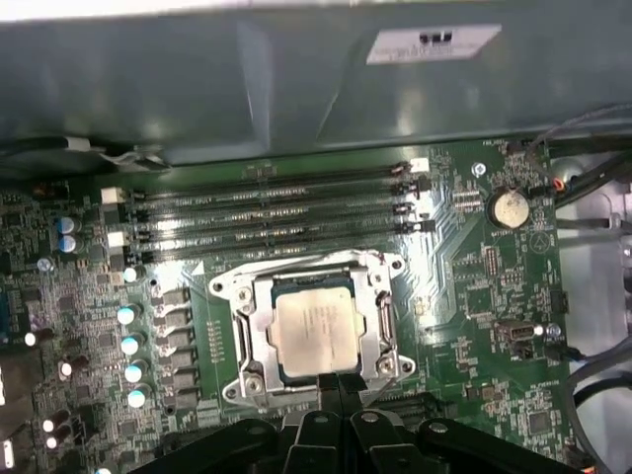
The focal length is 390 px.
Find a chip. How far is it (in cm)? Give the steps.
Location: (317, 328)
Edges: (271, 338), (362, 325)
Apparent span = √((362 - 271)² + (338 - 325)²) = 92 px
True span ≈ 4.7 cm
Depth = focal length × true span / apparent span = 390 × 4.7 / 92 = 19.9 cm
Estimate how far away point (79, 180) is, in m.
0.193
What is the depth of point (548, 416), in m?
0.222
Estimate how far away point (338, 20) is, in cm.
8.3
